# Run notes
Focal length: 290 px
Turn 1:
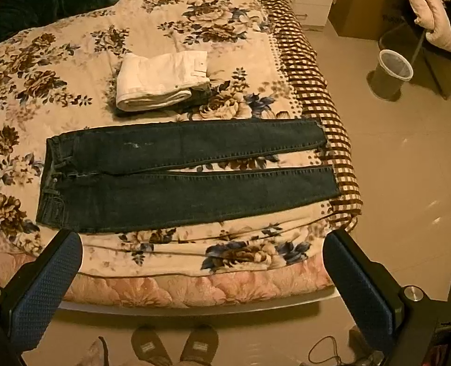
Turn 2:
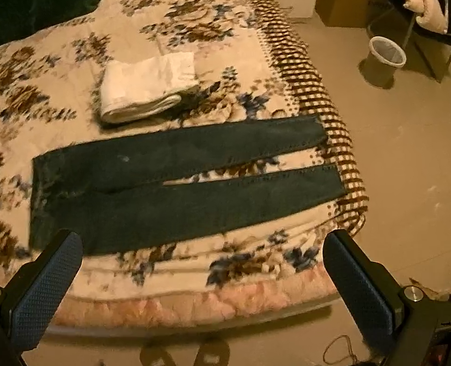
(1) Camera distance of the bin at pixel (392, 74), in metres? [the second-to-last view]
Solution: roughly 1.455 m
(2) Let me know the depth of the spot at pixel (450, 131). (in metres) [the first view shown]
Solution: roughly 1.633 m
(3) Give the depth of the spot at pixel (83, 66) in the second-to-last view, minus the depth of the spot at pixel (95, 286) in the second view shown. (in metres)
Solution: 0.365 m
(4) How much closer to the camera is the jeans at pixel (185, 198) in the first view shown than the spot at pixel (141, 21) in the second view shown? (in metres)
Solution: 0.252 m
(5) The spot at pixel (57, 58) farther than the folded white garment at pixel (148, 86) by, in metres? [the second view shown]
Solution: roughly 0.199 m
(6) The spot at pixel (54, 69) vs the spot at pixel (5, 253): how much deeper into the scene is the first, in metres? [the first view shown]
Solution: roughly 0.302 m
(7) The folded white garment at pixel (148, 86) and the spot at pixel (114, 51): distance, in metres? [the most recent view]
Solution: roughly 0.385 m
